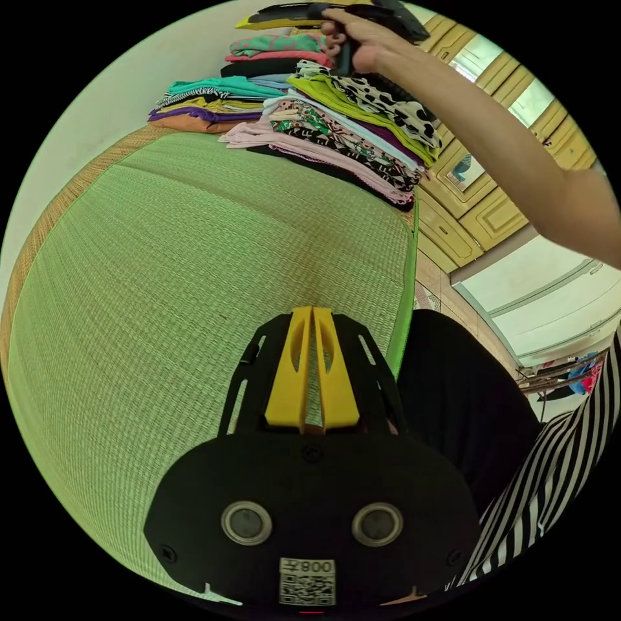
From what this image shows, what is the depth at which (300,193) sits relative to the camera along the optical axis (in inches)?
11.05

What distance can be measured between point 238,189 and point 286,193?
0.08 meters

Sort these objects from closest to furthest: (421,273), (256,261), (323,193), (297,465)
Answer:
1. (297,465)
2. (256,261)
3. (323,193)
4. (421,273)

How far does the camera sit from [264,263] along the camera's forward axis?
0.700ft

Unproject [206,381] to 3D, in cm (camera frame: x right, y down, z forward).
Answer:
(-10.6, 6.5, 15.9)

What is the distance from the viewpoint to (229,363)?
0.17m

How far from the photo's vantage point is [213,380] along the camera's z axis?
16.2cm

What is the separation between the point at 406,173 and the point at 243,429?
1.505 ft

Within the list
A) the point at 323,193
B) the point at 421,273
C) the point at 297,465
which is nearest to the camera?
the point at 297,465

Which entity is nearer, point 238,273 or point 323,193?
point 238,273

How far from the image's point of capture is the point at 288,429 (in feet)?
0.20

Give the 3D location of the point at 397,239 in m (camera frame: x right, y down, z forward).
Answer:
(0.161, -0.146, 0.307)

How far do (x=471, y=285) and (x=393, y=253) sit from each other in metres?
1.73

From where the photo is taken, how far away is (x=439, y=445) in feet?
0.49

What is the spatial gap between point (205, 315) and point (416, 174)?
0.45 metres

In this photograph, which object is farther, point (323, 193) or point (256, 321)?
point (323, 193)

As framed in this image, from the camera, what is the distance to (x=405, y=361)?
0.21 metres

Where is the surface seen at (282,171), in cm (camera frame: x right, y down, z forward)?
(-6.0, -29.1, 29.4)

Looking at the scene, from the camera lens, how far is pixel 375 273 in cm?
25.5

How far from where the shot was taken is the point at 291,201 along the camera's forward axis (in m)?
0.27

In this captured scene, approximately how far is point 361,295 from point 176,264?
23.7cm

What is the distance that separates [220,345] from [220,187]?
0.850ft

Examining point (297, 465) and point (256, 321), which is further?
point (256, 321)
